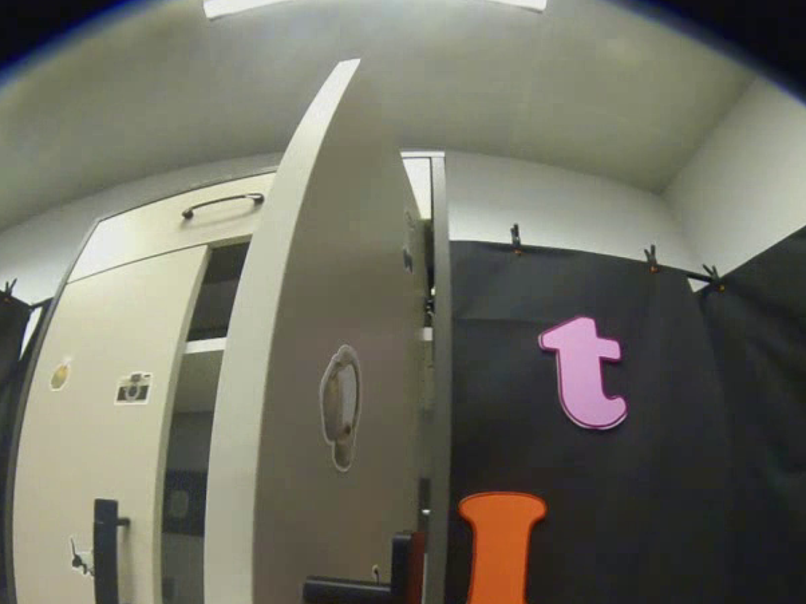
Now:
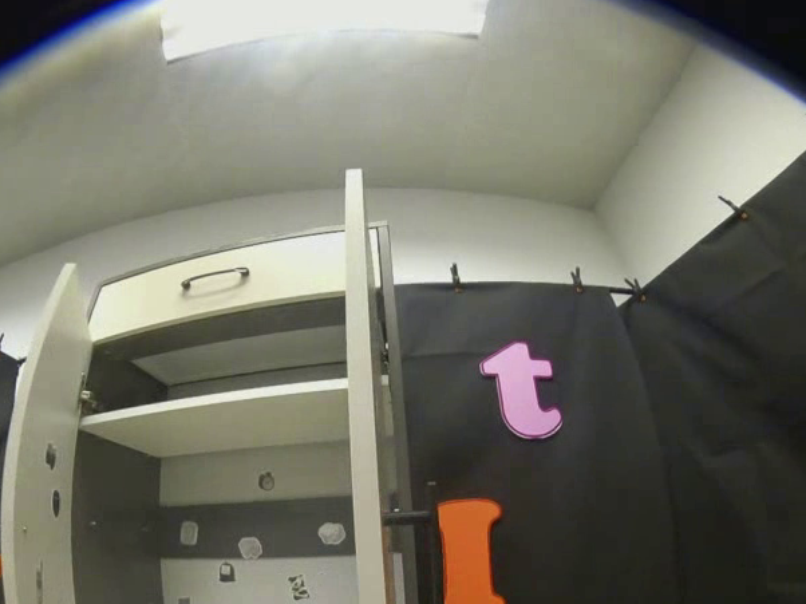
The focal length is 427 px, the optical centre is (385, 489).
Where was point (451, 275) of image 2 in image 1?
[512, 236]
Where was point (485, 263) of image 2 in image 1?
[549, 229]
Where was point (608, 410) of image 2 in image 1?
[677, 407]
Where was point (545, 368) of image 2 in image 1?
[613, 350]
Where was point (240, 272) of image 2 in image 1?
[252, 198]
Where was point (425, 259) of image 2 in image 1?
[484, 218]
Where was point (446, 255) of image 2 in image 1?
[507, 217]
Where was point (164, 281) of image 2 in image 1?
[165, 212]
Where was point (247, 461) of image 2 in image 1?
hidden
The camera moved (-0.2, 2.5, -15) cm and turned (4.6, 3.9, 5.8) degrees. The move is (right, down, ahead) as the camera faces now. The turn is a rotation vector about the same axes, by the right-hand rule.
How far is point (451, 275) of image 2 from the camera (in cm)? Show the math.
In image 1: (512, 236)
Lens distortion: too large to triangulate
Estimated depth ≈ 118.5 cm
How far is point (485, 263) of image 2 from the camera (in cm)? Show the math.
In image 1: (549, 229)
Lens distortion: too large to triangulate
Estimated depth ≈ 181.7 cm
